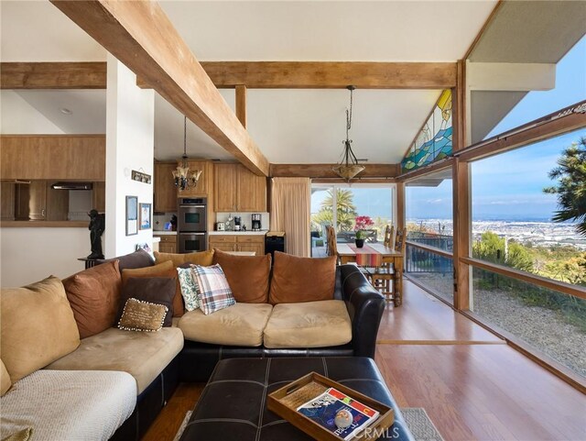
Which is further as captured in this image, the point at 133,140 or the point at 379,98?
the point at 379,98

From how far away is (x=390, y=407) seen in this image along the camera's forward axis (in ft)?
4.12

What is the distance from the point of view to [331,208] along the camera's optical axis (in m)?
6.63

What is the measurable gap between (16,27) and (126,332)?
3.75 metres

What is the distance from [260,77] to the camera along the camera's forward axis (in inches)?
144

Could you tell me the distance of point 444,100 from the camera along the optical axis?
14.4 feet

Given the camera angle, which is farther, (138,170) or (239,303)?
(138,170)

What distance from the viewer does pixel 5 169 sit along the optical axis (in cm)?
374

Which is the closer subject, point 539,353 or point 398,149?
point 539,353

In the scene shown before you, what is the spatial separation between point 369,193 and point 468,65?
3.26 m

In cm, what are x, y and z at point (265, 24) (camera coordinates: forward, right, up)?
(318, -31, 220)

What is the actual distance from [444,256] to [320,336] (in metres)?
3.01

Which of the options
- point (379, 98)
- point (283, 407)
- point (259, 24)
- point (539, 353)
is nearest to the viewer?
point (283, 407)

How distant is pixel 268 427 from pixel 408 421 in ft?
3.54

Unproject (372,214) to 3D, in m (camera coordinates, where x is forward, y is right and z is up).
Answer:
(6.53, 1.82, 0.15)

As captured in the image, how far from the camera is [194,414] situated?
1.26m

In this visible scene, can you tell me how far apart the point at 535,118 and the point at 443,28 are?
1501 millimetres

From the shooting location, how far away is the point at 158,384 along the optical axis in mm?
1849

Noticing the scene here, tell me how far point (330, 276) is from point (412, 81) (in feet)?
9.04

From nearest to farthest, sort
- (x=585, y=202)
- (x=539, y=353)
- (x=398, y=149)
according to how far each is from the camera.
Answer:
(x=585, y=202)
(x=539, y=353)
(x=398, y=149)

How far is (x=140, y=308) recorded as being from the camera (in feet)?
6.86

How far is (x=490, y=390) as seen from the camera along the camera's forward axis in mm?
2109

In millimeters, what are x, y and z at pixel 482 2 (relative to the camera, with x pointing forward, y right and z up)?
(3014, 2016, 2312)
